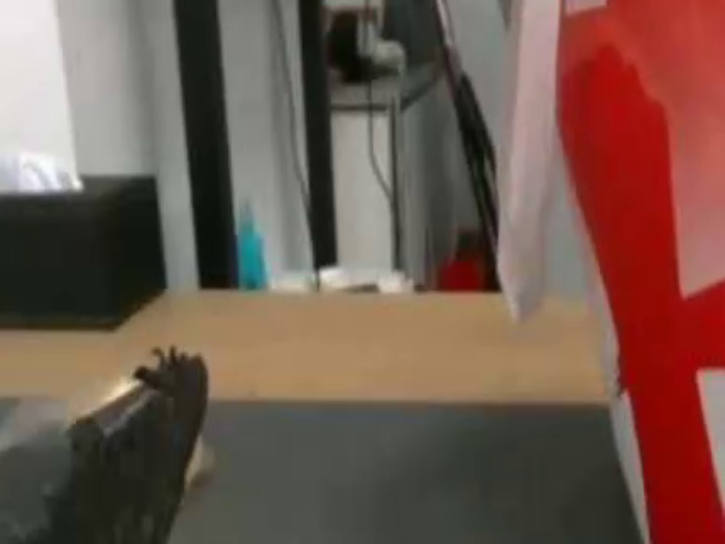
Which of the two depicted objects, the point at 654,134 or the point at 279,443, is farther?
the point at 279,443

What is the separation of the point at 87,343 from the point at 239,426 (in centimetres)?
25.0

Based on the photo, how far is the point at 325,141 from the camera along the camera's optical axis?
5.298 feet

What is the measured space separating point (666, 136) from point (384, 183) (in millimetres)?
1799

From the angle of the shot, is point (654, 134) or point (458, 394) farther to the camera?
point (458, 394)

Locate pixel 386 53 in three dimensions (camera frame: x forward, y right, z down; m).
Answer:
(2.307, 0.073, -0.447)

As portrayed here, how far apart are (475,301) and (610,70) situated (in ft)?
1.73

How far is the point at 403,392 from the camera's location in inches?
25.62

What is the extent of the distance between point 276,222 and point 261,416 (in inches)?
32.58

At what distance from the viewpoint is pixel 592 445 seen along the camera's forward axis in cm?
54.5

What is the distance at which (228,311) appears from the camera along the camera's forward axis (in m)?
0.85

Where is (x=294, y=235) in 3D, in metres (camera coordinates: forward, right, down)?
(1.547, -0.118, -0.049)

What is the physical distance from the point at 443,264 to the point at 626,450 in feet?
8.60

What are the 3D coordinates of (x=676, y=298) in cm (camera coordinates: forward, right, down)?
(28.5, 11.3, 0.6)

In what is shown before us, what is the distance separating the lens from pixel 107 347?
793 mm

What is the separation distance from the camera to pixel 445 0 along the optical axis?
279.7 centimetres

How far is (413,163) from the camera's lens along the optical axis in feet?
7.64

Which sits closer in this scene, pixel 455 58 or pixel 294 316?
pixel 294 316

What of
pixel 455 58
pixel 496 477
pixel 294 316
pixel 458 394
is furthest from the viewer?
pixel 455 58

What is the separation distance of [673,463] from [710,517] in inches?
0.86

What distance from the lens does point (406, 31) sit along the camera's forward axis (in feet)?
8.45

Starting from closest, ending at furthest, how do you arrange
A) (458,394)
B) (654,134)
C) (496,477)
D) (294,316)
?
1. (654,134)
2. (496,477)
3. (458,394)
4. (294,316)

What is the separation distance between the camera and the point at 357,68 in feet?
7.04
